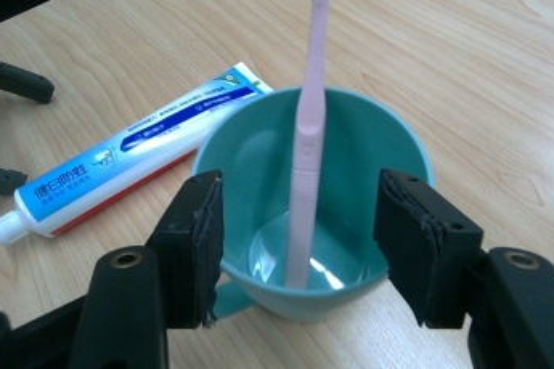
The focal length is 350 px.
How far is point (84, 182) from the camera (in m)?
0.218
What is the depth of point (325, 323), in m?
0.192
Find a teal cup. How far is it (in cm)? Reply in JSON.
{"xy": [371, 143], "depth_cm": 15.4}
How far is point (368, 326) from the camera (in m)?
0.190
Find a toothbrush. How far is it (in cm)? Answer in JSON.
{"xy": [310, 117], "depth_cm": 14.3}
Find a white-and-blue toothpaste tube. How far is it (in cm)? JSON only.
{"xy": [71, 193], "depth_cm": 21.5}
